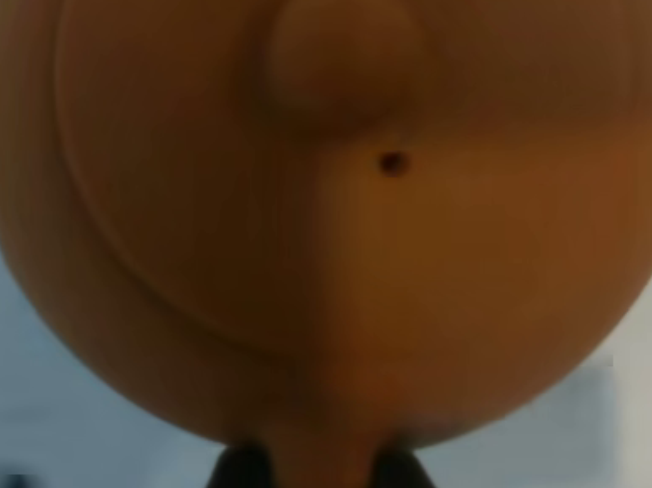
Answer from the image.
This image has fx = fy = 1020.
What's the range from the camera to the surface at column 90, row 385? 213 millimetres
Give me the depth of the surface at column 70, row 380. 214 millimetres
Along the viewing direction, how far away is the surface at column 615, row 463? 196 millimetres
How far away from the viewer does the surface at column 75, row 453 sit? 212 millimetres
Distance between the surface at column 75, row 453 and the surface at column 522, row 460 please 90 millimetres
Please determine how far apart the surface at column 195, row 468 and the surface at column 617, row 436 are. 82 millimetres
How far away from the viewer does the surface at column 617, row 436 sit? 196 millimetres
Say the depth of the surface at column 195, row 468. 208 millimetres
